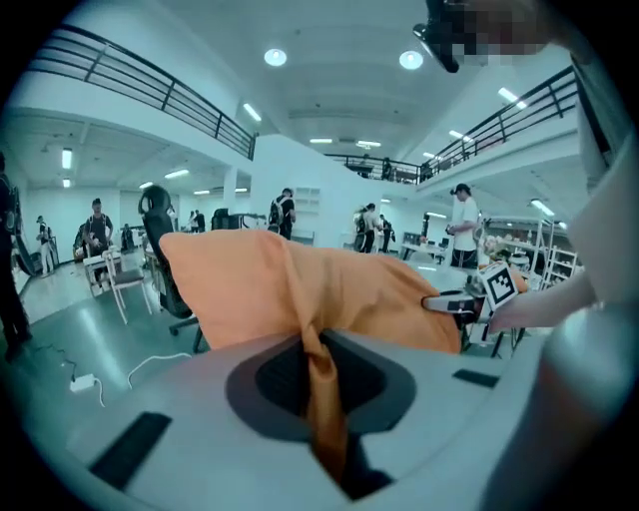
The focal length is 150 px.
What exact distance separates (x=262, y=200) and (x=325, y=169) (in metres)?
2.058

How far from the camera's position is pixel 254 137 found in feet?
13.218

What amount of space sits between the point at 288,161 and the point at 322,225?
2147 millimetres

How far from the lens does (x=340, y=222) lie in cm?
401.0

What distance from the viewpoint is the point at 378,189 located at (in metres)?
3.799

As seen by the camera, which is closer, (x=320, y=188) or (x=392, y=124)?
(x=320, y=188)

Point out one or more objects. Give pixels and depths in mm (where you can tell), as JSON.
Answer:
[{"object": "office chair", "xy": [161, 250]}, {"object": "pinched orange fabric", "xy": [320, 390], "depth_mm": 110}]

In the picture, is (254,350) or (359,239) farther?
(359,239)

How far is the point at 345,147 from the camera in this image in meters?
7.422

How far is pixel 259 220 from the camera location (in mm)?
3847

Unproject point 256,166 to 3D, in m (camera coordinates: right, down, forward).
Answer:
(-1.912, -2.774, 4.069)

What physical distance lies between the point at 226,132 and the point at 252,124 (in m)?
3.641

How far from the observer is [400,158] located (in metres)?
6.868

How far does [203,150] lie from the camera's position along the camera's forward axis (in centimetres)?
232.5

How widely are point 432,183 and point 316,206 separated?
3764 mm

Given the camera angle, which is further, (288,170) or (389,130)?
(389,130)

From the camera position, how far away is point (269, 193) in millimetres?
4128

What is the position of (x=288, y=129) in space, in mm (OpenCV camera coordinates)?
(-1402, -5938, 5770)
